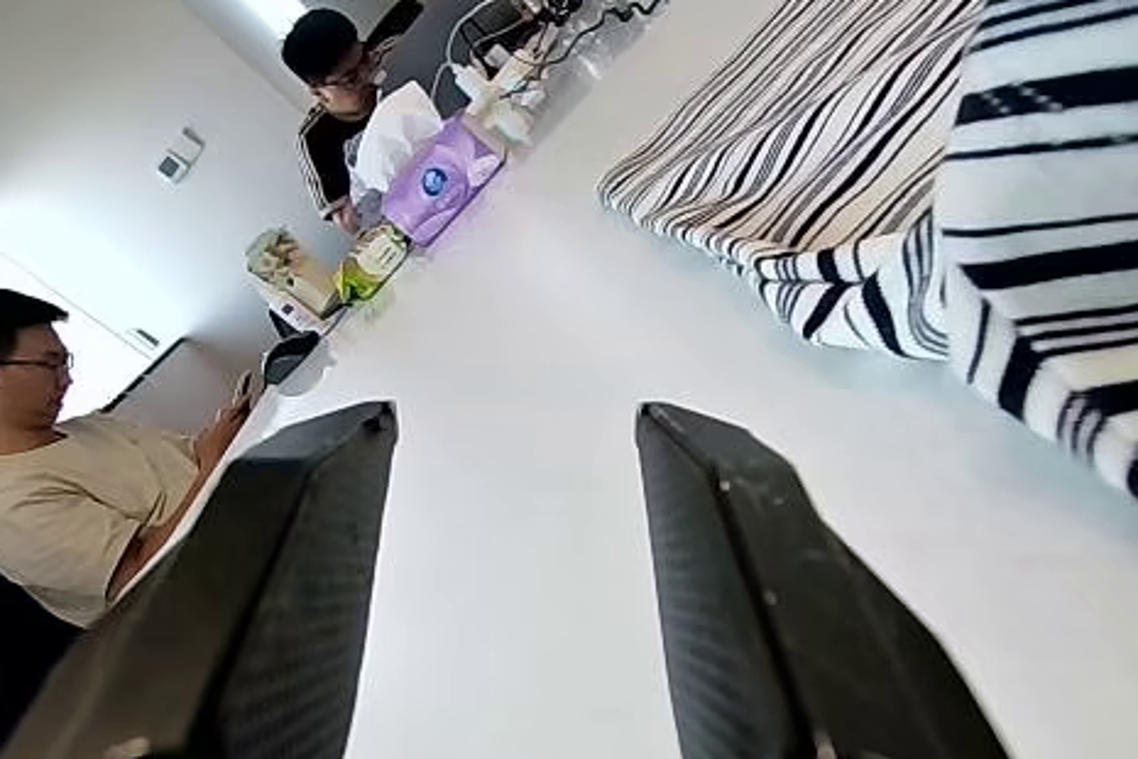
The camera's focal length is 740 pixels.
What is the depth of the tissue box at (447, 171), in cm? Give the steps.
Actual span ≈ 11.5 cm
Edges: (399, 226), (475, 140)
Apparent span = sqrt((475 - 399)^2 + (226 - 140)^2) = 115 px
Distance = focal length * actual span / apparent span = 740 * 11.5 / 115 = 74.0 cm
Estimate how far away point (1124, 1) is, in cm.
6.6
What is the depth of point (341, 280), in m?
0.848
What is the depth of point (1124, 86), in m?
0.068
